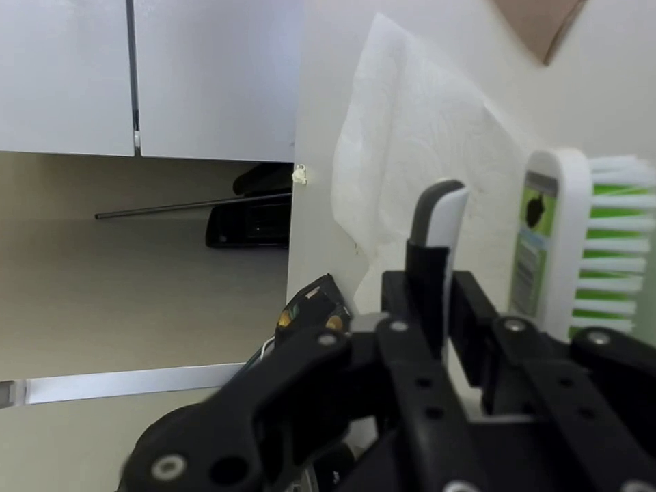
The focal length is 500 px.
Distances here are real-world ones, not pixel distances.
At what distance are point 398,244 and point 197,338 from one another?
3.314ft

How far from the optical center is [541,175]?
15.9cm

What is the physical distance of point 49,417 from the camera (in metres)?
1.019

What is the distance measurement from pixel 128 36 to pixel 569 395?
4.306 ft

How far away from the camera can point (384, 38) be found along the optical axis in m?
0.384

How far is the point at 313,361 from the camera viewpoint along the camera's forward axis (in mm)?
110

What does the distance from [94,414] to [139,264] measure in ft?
2.200

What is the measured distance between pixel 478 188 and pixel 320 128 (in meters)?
0.364

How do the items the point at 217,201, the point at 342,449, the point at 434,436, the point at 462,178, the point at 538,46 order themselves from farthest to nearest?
the point at 217,201 > the point at 342,449 > the point at 462,178 > the point at 538,46 > the point at 434,436

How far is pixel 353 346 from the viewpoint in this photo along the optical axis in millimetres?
126

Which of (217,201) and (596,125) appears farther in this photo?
(217,201)

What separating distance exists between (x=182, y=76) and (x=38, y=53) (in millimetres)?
316

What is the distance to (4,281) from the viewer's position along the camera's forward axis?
144.4 cm

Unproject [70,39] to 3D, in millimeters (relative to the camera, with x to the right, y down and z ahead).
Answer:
(-591, -473, 1163)

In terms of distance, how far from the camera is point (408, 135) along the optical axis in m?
0.317

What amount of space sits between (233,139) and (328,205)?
829mm

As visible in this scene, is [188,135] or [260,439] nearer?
[260,439]

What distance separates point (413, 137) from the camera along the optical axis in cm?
31.3

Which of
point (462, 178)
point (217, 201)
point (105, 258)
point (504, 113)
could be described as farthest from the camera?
point (217, 201)

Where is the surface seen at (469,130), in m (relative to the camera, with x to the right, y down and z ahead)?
(0.074, -0.061, 0.264)

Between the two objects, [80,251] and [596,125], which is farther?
[80,251]

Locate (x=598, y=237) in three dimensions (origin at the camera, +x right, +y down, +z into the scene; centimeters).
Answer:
(8.5, -0.3, 15.5)

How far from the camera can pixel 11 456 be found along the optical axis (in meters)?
0.931
